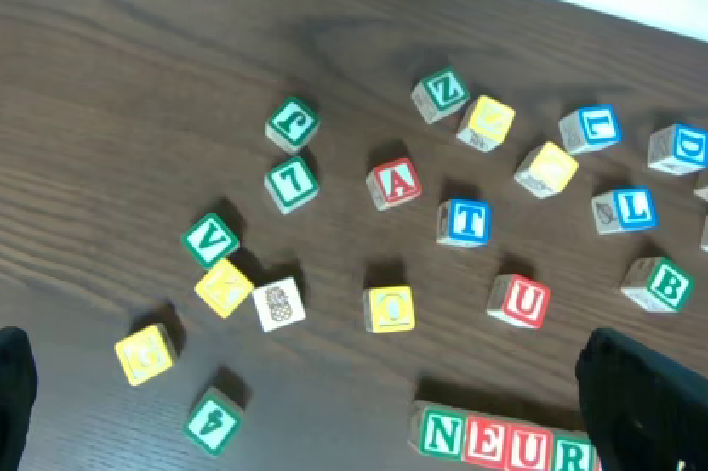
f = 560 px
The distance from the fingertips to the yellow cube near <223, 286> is 295 millimeters.
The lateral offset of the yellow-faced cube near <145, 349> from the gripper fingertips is 104 millimeters left.
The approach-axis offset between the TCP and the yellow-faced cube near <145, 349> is 205 millimeters.
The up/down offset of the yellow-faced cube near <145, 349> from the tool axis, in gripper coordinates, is 200 millimeters down.
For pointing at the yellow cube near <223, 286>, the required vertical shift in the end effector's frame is down.
